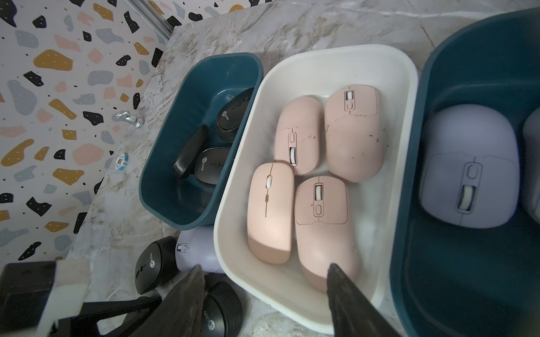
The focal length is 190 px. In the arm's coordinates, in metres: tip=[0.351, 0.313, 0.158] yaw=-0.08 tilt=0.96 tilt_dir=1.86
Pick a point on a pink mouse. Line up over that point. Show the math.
Pink mouse: at (325, 241)
Where the gripper would land: (316, 266)
Offset right in the image: about 0.012 m
Offset up in the image: about 0.021 m
Image right, in the arm's axes = (cos(yaw), sin(yaw)) = (cos(-0.08), sin(-0.08)) = (0.997, -0.080)
Image up, in the arm's axes = (-sin(yaw), cos(yaw)) = (0.080, 0.997)
Move = offset right * image right + offset up * image up = 0.012 * (0.997, -0.080) + 0.021 * (0.080, 0.997) = (0.014, 0.020) m
New position = tip + move = (0.351, 0.313) + (0.014, 0.020) = (0.365, 0.333) m
Length of the move = sqrt(0.014^2 + 0.020^2) = 0.024 m
Lined up before the move (within 0.02 m)? 0.024 >= 0.02, so no
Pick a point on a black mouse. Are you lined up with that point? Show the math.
Black mouse: at (229, 117)
Where the gripper would land: (316, 266)
Offset right in the image: about -0.113 m
Offset up in the image: about 0.193 m
Image right, in the arm's axes = (cos(yaw), sin(yaw)) = (cos(-0.08), sin(-0.08)) = (0.997, -0.080)
Image up, in the arm's axes = (-sin(yaw), cos(yaw)) = (0.080, 0.997)
Move = offset right * image right + offset up * image up = -0.113 * (0.997, -0.080) + 0.193 * (0.080, 0.997) = (-0.097, 0.201) m
New position = tip + move = (0.351, 0.313) + (-0.097, 0.201) = (0.254, 0.514) m
Length of the move = sqrt((-0.097)^2 + 0.201^2) = 0.223 m
Lined up (within 0.02 m)? 0.223 >= 0.02, so no
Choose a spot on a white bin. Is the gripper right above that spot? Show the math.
White bin: at (312, 74)
Where the gripper would land: (316, 266)
Offset right in the image: about 0.020 m (measured in the arm's xy plane; from this camera angle, the point appears left of the landing spot)
Offset up in the image: about 0.206 m
Image right, in the arm's axes = (cos(yaw), sin(yaw)) = (cos(-0.08), sin(-0.08)) = (0.997, -0.080)
Image up, in the arm's axes = (-sin(yaw), cos(yaw)) = (0.080, 0.997)
Move = offset right * image right + offset up * image up = 0.020 * (0.997, -0.080) + 0.206 * (0.080, 0.997) = (0.036, 0.204) m
New position = tip + move = (0.351, 0.313) + (0.036, 0.204) = (0.387, 0.517) m
Length of the move = sqrt(0.036^2 + 0.204^2) = 0.207 m
Lined up (within 0.02 m)? 0.207 >= 0.02, so no
